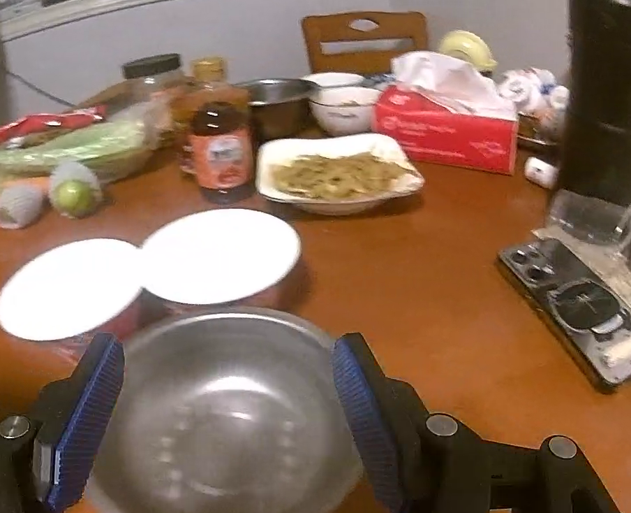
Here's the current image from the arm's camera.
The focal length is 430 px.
Comparing the steel bowl at (227, 422) with the tissue box at (447, 128), the object at greater depth is the tissue box.
Between the tissue box at (447, 128) and the steel bowl at (227, 422), the distance is 0.399 m.
Measured from the camera, the phone at (583, 310) is 0.274 m away.
Going straight from the phone at (583, 310) to the spot at pixel (313, 294) covers 0.209 m.
Relative to the camera, the spot at pixel (7, 152) sits at a depth of 0.432 m.
The estimated depth of the spot at pixel (86, 367) from the camera is 0.089 m.
